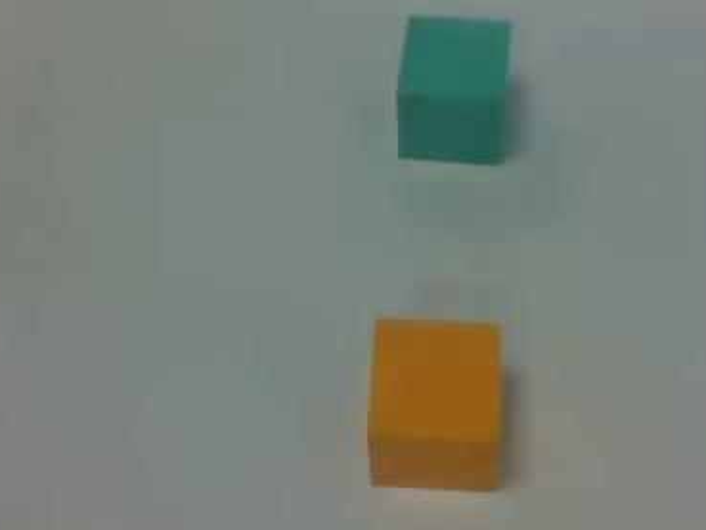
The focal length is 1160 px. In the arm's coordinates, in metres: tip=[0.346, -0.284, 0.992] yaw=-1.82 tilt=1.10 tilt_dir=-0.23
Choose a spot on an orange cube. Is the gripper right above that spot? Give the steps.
Orange cube: at (437, 402)
Where the gripper would land: below the picture
Offset right in the picture ≈ 0.028 m
Offset up in the picture ≈ 0.130 m
Picture right, in the arm's axes = (cos(yaw), sin(yaw)) = (cos(-1.82), sin(-1.82)) = (-0.247, -0.969)
Picture up, in the arm's axes = (-sin(yaw), cos(yaw)) = (0.969, -0.247)
Move = offset right × picture right + offset up × picture up = 0.028 × (-0.247, -0.969) + 0.130 × (0.969, -0.247) = (0.119, -0.059) m
New position = tip + move = (0.346, -0.284) + (0.119, -0.059) = (0.465, -0.343) m
Distance to move = √(0.119² + (-0.059)²) = 0.133 m
Lined up (within 0.02 m)? 0.133 ≥ 0.02, so no
